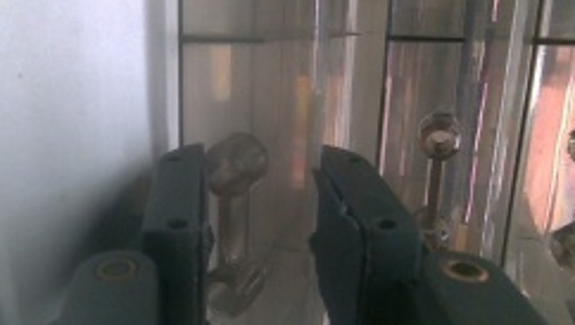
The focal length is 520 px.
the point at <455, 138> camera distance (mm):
135
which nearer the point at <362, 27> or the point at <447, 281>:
point at <447, 281>
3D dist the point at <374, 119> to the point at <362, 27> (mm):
24
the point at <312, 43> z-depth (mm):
98
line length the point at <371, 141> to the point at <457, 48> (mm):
30
